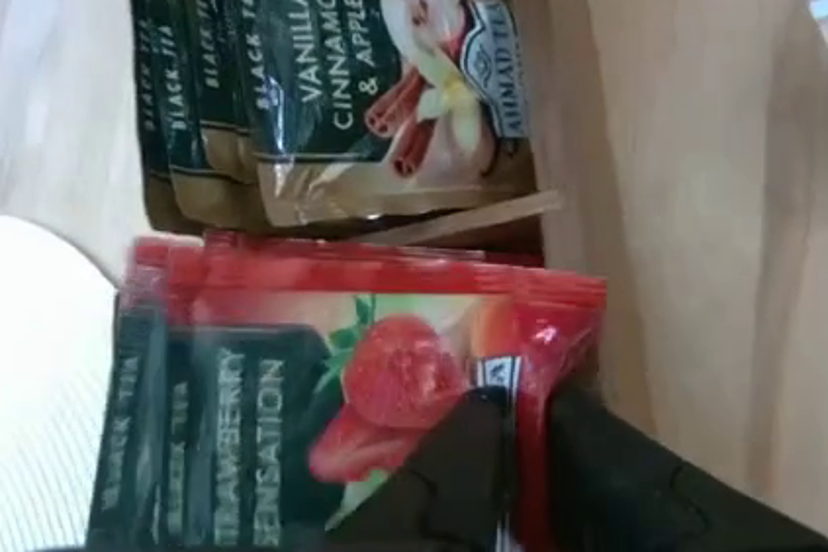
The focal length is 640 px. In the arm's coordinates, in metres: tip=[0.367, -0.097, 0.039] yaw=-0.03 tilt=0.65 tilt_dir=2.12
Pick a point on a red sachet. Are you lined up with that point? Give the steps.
Red sachet: pixel (552, 357)
Going straight down, the gripper lands at: (575, 404)
Offset right in the image ≈ 0.009 m, ignoring height (the point only appears left of the landing spot because of the viewpoint)
Offset up in the image ≈ 0.007 m
Image right, in the arm's axes = (cos(yaw), sin(yaw)) = (cos(-0.03), sin(-0.03)) = (1.000, -0.030)
Image up, in the arm's axes = (-sin(yaw), cos(yaw)) = (0.030, 1.000)
Move = offset right × image right + offset up × image up = 0.009 × (1.000, -0.030) + 0.007 × (0.030, 1.000) = (0.009, 0.007) m
Goal = tip + move = (0.367, -0.097) + (0.009, 0.007) = (0.376, -0.090) m
Distance to move = √(0.009² + 0.007²) = 0.011 m
Lined up (within 0.02 m)? 0.011 < 0.02, so yes
